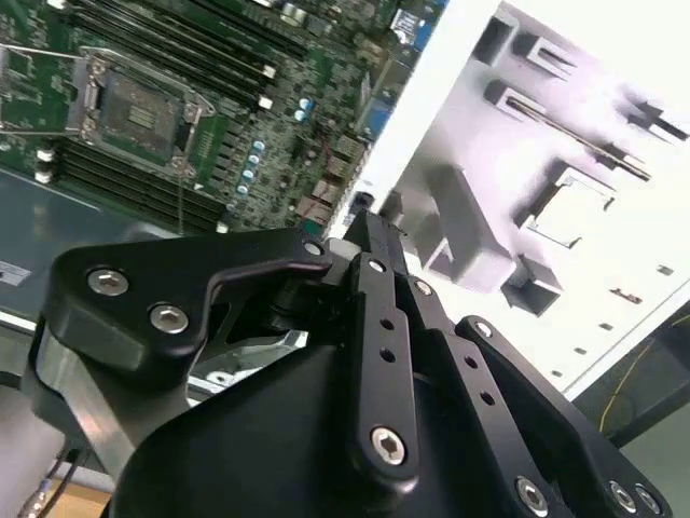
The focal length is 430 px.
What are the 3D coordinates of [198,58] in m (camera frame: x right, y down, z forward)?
(-0.105, -0.143, 0.306)

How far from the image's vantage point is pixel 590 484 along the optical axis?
0.082 metres

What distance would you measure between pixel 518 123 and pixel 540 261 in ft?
0.449

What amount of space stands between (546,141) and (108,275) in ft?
1.148

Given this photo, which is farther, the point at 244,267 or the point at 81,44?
the point at 81,44

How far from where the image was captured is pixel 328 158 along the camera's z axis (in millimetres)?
336

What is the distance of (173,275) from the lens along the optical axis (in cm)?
8.0

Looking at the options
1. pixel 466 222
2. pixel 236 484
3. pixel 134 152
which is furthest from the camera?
pixel 134 152

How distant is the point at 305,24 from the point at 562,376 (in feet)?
1.497

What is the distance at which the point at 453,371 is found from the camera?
0.291 ft

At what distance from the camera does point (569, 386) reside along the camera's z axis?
0.494m

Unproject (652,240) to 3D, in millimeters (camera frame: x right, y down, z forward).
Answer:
(287, -16, 391)

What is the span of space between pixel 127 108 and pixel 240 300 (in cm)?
29.7

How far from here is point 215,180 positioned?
350 millimetres

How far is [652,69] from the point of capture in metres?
0.313

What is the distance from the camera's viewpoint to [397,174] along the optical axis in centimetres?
19.0

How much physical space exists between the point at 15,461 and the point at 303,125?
1.244ft

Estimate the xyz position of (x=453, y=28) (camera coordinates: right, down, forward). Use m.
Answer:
(0.041, -0.086, 0.159)

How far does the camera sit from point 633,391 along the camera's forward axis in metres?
1.616

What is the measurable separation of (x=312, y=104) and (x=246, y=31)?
66mm

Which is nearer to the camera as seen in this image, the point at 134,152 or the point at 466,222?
the point at 466,222

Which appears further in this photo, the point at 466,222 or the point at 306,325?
the point at 466,222

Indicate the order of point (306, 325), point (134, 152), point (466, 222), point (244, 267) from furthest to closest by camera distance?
point (134, 152) > point (466, 222) > point (306, 325) > point (244, 267)
